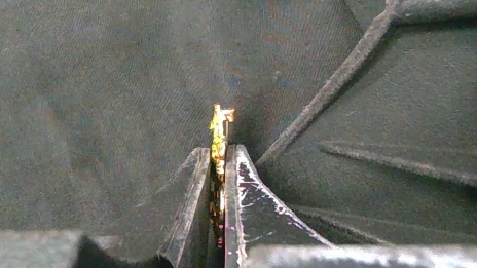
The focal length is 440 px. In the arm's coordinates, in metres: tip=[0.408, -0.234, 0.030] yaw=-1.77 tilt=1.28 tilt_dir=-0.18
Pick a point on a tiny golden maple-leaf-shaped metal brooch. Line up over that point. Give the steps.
Tiny golden maple-leaf-shaped metal brooch: at (223, 115)
Spot straight below the gripper: (221, 157)
Error right in the picture: about 0.002 m
Error up in the picture: about 0.011 m
Picture right, in the arm's axes = (cos(yaw), sin(yaw)) = (cos(-1.77), sin(-1.77)) = (-0.198, -0.980)
Picture up, in the arm's axes = (-sin(yaw), cos(yaw)) = (0.980, -0.198)
Move = error right * picture right + error up * picture up = 0.002 * (-0.198, -0.980) + 0.011 * (0.980, -0.198) = (0.010, -0.004) m
Goal = tip + move = (0.408, -0.234) + (0.010, -0.004) = (0.418, -0.238) m
Distance to move = sqrt(0.010^2 + (-0.004)^2) = 0.011 m
Lined up to begin with (within 0.02 m)? 0.011 < 0.02, so yes
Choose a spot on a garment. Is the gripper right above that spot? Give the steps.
Garment: at (30, 118)
Spot straight below the gripper: (221, 157)
Error right in the picture: about -0.068 m
Error up in the picture: about 0.015 m
Picture right, in the arm's axes = (cos(yaw), sin(yaw)) = (cos(-1.77), sin(-1.77)) = (-0.198, -0.980)
Picture up, in the arm's axes = (-sin(yaw), cos(yaw)) = (0.980, -0.198)
Move = error right * picture right + error up * picture up = -0.068 * (-0.198, -0.980) + 0.015 * (0.980, -0.198) = (0.028, 0.064) m
Goal = tip + move = (0.408, -0.234) + (0.028, 0.064) = (0.436, -0.170) m
Distance to move = sqrt(0.028^2 + 0.064^2) = 0.070 m
Lined up (within 0.02 m)? 0.070 >= 0.02, so no
